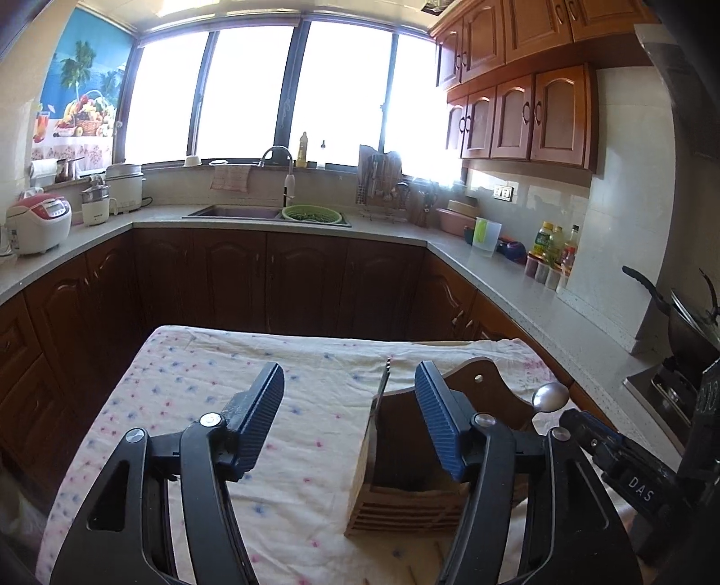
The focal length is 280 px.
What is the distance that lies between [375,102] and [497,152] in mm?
972

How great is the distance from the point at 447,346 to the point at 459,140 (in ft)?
4.557

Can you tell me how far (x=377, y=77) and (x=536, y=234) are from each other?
144.2 cm

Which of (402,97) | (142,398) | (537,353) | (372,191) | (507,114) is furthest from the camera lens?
(402,97)

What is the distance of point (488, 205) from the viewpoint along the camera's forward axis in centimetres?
154.5

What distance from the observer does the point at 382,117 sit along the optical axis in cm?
159.0

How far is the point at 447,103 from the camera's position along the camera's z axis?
143.8 centimetres

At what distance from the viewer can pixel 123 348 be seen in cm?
100.1

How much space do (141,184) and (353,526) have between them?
186.2cm

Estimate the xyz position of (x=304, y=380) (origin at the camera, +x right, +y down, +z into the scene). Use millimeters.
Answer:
(-60, 124, 388)

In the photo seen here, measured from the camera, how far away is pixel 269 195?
1.541 meters

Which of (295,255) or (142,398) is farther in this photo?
(295,255)

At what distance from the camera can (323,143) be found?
1524 millimetres

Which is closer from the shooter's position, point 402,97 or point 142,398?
point 142,398

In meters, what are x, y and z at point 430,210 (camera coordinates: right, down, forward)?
(0.495, -0.500, 1.537)

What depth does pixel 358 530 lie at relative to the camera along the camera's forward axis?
17.9 cm

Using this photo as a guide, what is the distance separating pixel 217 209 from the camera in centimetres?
142.4

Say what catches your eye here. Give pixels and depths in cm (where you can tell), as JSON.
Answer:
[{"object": "fork", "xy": [384, 376]}, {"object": "pan", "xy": [693, 324]}, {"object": "wooden utensil holder", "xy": [405, 477]}, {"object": "flowered cloth", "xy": [191, 380], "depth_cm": 34.5}]
